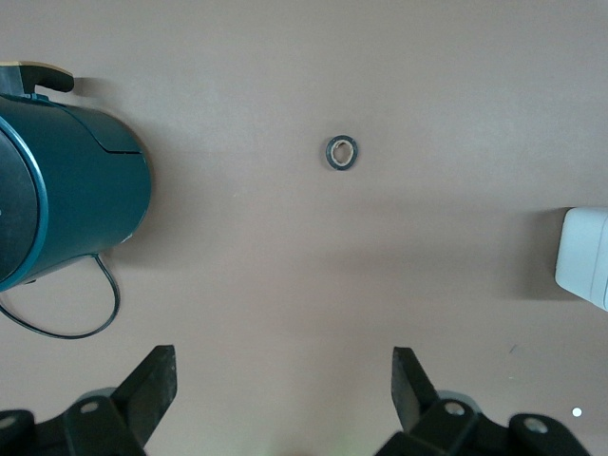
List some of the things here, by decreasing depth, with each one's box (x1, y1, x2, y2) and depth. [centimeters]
1. white plastic object: [556, 207, 608, 311]; 56.6 cm
2. teal electric kettle: [0, 62, 151, 292]; 41.4 cm

